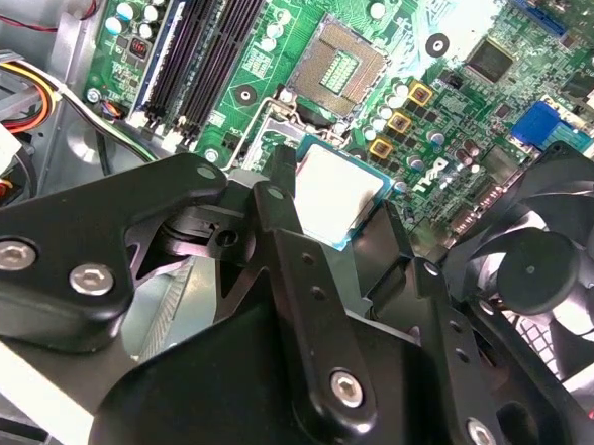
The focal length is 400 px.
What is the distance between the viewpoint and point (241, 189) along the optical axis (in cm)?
11.8

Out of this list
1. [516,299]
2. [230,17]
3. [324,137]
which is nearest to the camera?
[516,299]

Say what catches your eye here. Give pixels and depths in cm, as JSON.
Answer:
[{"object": "cpu", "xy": [339, 194], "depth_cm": 15.0}, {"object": "black fan", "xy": [539, 272], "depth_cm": 16.0}, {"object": "open socket", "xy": [339, 70], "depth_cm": 21.3}]

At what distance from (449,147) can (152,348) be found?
0.290 meters

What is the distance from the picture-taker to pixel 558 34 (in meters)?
0.195

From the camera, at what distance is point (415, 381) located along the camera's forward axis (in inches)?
3.15

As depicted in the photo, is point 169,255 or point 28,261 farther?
point 169,255

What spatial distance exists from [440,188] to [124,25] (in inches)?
7.97

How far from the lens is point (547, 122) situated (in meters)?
0.208

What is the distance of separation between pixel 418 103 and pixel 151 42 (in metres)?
0.144

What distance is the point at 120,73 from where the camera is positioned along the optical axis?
0.218 m

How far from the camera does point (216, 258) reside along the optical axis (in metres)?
0.110

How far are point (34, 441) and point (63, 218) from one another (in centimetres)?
14.4

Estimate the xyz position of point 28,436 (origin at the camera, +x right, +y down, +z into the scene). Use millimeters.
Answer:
(-109, 87, 163)

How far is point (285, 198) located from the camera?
113 mm

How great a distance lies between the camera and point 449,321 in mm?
94

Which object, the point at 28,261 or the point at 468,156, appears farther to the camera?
the point at 468,156

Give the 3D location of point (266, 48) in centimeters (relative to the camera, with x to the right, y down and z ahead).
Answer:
(-1.6, -9.2, 21.0)
